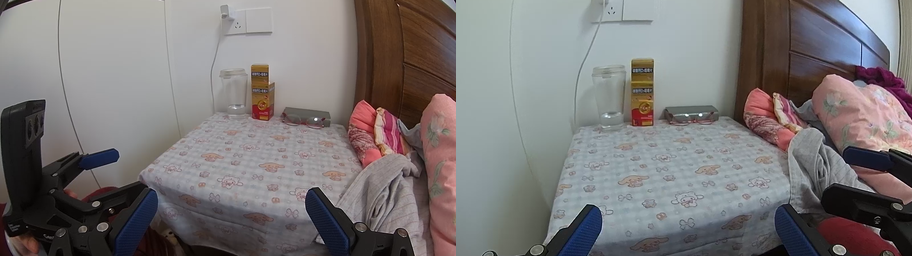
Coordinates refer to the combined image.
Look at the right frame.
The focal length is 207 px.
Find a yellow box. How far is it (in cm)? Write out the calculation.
Position in the image: (643, 93)
Edges: (630, 92), (653, 92)
Apparent span = 653 - 630 = 23 px
Real span ≈ 5.8 cm
Distance from the camera = focal length · real span / apparent span = 207 · 5.8 / 23 = 52.2 cm
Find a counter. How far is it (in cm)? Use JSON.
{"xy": [672, 177], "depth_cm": 33.5}
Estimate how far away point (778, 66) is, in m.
0.56
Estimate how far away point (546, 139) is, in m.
0.50
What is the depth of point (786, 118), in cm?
49.4
